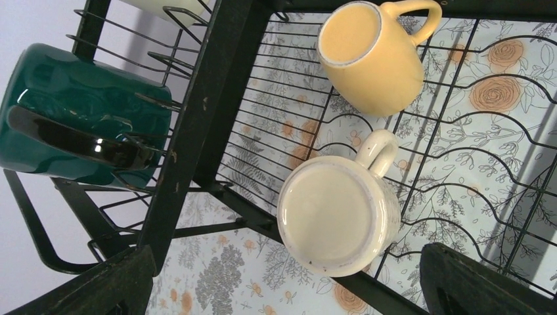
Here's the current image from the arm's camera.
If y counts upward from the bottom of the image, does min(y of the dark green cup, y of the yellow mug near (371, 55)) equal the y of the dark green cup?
yes
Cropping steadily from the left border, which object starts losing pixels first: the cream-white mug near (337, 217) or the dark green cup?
the dark green cup
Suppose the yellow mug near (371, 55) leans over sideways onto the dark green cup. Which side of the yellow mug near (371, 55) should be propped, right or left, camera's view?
left
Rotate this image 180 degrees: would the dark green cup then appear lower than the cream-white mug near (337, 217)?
yes
